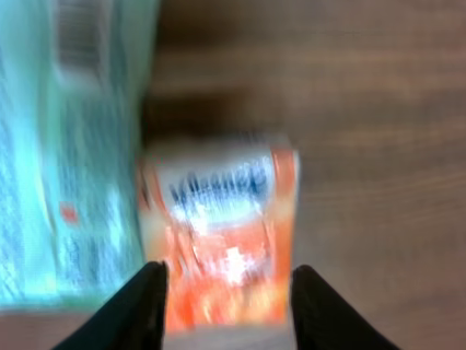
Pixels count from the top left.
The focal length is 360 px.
1. Camera's view: is rightward or leftward the way to push the orange packet at 219,186 so it ends up touching the teal plastic packet at 20,32?
leftward
2. To guide a person at the camera from the orange packet at 219,186 to the teal plastic packet at 20,32, do I say go left or right?
left
